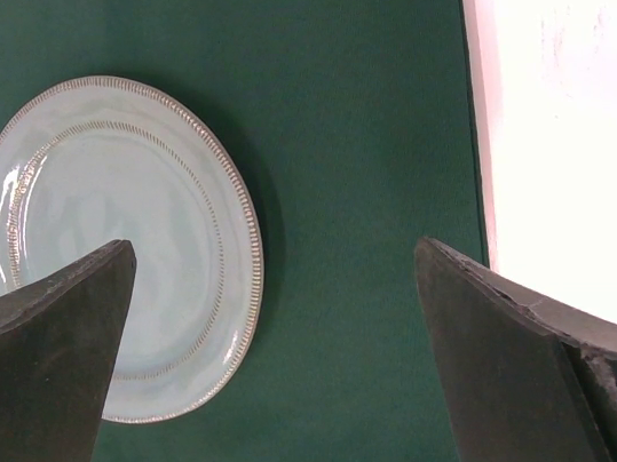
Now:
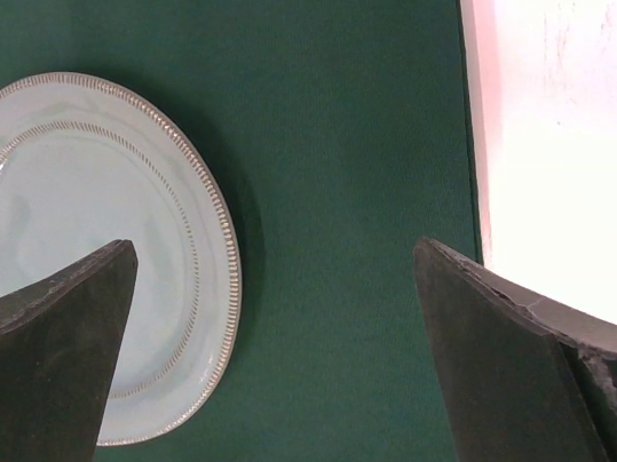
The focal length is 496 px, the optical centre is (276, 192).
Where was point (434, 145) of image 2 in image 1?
[441, 139]
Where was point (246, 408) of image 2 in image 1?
[267, 388]
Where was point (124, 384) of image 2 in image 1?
[152, 365]
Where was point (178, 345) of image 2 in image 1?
[203, 328]
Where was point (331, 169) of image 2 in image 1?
[346, 162]
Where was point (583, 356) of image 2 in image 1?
on the gripper
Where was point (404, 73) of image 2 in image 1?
[413, 73]
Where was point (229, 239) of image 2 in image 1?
[252, 227]
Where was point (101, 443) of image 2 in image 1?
[128, 424]
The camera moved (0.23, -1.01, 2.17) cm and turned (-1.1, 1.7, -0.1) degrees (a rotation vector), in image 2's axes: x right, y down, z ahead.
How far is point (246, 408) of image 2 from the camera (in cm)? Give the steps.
In image 1: (267, 388)
Lens distortion: small
Without the rotation = (267, 388) rotated by (1.1, -1.7, 0.1) degrees = (252, 377)
Shift in y = 377 − 408 = -31 px
Pixels from centre = 377 − 192 = 185 px
Depth = (focal length × move down − pixels from centre × move ahead) / shift = (496 × (-1.01) − 185 × 2.17) / (-31) = (-500.96 − 401.45) / (-31) = -902.41 / (-31) = 29.1 cm
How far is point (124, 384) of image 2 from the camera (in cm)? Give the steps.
In image 1: (152, 365)
Lens distortion: small
Without the rotation = (152, 365) rotated by (1.1, -1.7, 0.1) degrees = (137, 355)
Shift in y = 355 − 384 = -29 px
Pixels from centre = 355 − 192 = 163 px
Depth = (focal length × move down − pixels from centre × move ahead) / shift = (496 × (-1.01) − 163 × 2.17) / (-29) = (-500.96 − 353.71) / (-29) = -854.67 / (-29) = 29.5 cm
